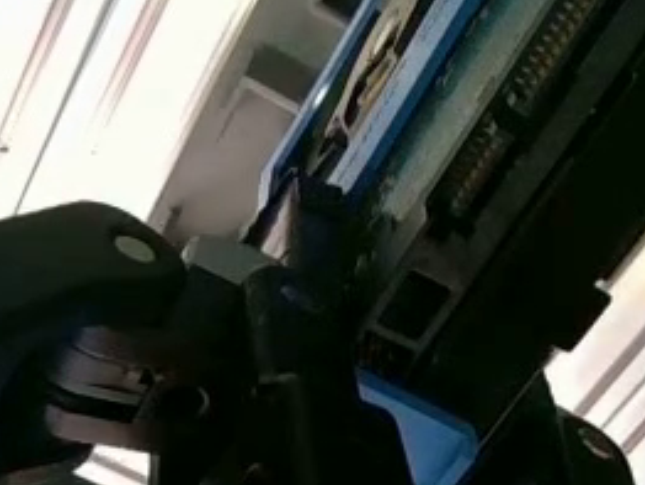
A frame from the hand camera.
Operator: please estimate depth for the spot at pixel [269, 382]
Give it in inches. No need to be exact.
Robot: ~4 inches.
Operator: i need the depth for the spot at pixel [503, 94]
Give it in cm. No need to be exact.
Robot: ~12 centimetres.
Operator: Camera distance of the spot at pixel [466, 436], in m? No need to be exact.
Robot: ~0.13 metres.
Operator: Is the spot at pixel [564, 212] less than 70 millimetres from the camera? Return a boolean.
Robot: False
